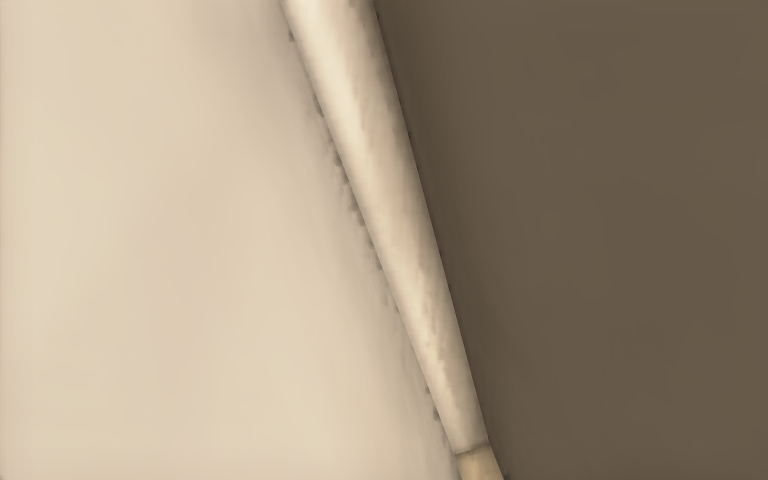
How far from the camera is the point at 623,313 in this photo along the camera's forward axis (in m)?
0.158

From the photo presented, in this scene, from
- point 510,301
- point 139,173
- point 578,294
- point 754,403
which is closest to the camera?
point 139,173

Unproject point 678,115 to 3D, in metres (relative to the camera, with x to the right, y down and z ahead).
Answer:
(0.071, -0.030, 0.099)

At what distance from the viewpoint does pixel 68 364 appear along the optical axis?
0.053m

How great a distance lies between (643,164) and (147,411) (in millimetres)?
133

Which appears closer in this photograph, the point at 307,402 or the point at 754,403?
the point at 754,403

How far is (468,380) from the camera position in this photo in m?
1.104

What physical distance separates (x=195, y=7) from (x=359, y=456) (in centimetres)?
19.7

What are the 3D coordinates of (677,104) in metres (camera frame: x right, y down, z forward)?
(0.071, -0.033, 0.098)

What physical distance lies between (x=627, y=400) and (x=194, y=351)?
0.183 m

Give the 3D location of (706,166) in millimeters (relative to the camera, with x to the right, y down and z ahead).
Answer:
(76, -17, 96)

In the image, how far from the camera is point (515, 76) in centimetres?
18.4

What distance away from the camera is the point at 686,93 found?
9.4 centimetres

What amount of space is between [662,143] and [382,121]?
0.583m

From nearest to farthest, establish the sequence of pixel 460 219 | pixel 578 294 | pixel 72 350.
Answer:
1. pixel 72 350
2. pixel 578 294
3. pixel 460 219

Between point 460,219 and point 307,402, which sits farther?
point 460,219

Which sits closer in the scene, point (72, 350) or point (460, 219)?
point (72, 350)

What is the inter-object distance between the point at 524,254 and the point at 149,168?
0.224 m

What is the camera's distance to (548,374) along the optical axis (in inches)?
11.84

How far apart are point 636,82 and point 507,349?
367 millimetres

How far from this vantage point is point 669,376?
14.1 cm

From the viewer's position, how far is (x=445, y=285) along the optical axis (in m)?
0.890

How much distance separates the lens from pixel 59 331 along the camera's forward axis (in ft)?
0.175
